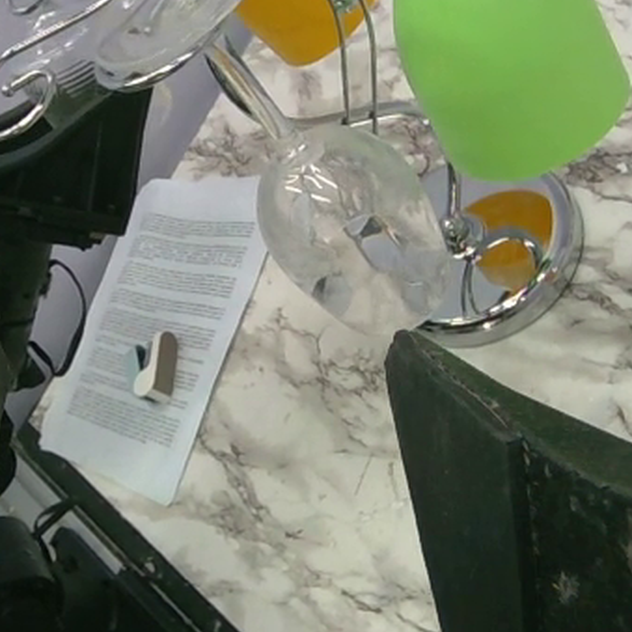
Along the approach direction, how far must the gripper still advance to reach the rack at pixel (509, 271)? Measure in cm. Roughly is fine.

22 centimeters

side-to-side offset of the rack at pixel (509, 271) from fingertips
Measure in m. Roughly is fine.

0.20 meters to the right

